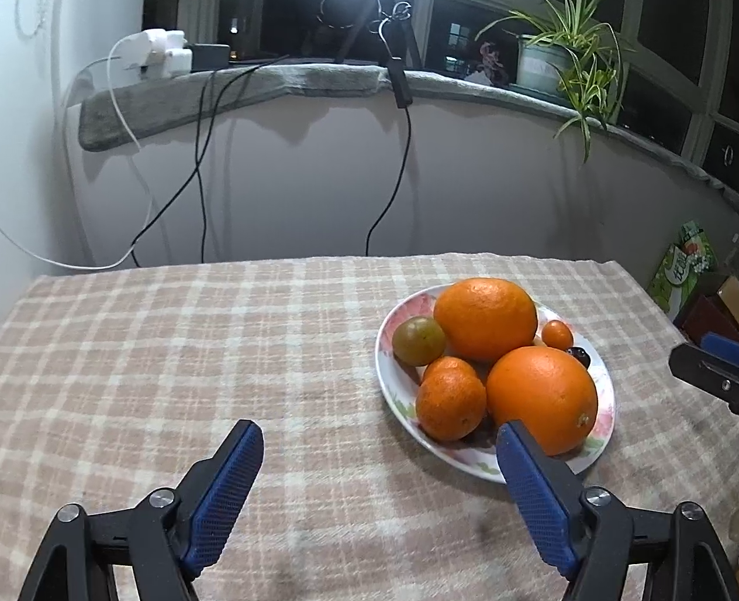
When the white floral plate located at (601, 443) and the table located at (154, 349) are compared by distance to the camera, the closer is the white floral plate.
Weighing point (358, 233) against the green-brown fruit located at (418, 340) for camera distance, the nearer is the green-brown fruit located at (418, 340).
The direct distance between the potted plant located at (557, 57) and point (322, 555) works out to 673 millimetres.
